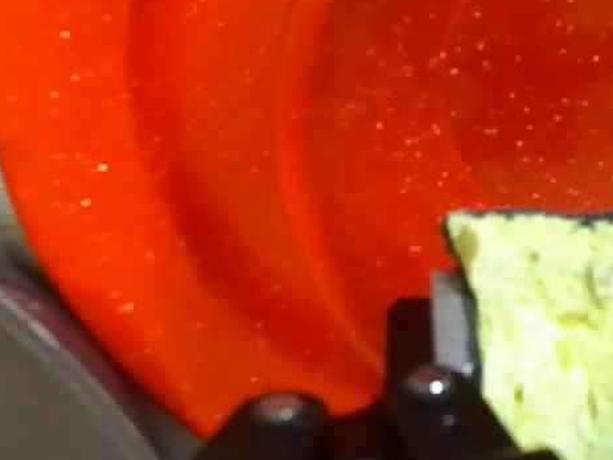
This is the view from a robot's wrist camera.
- Find the depth of pixel (108, 426).
A) 0.520 m
B) 0.141 m
C) 0.074 m
D) 0.271 m
- D) 0.271 m
- Where along the depth axis is pixel (24, 292), counting from the camera?
A) 0.263 m
B) 0.152 m
- A) 0.263 m
- Need depth of pixel (283, 291) from the camera.
A) 0.281 m
B) 0.559 m
- A) 0.281 m
- what's the real distance pixel (108, 426) to pixel (136, 324)
A) 0.016 m
B) 0.029 m
- B) 0.029 m
- Where along the depth axis is pixel (274, 15), counting from the camera?
A) 0.255 m
B) 0.455 m
C) 0.143 m
- A) 0.255 m
